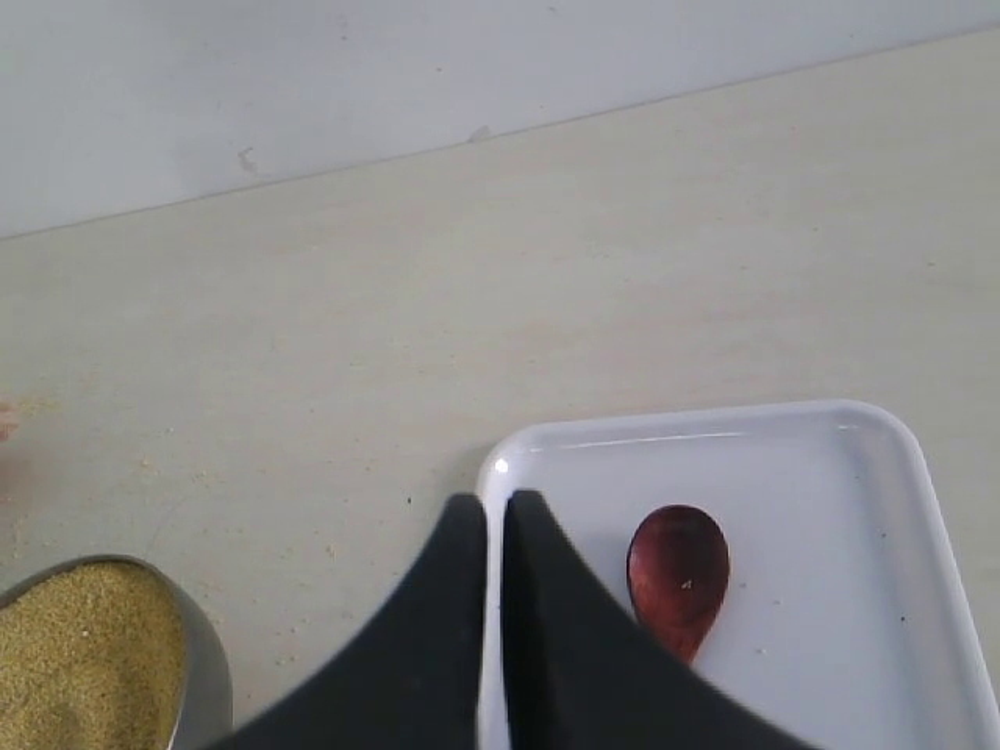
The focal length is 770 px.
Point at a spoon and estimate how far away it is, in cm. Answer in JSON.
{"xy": [675, 577], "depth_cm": 31.5}
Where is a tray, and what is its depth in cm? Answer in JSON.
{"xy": [813, 471], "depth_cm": 34.2}
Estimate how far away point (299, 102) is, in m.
0.594
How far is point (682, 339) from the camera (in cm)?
41.8
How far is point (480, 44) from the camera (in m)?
0.553
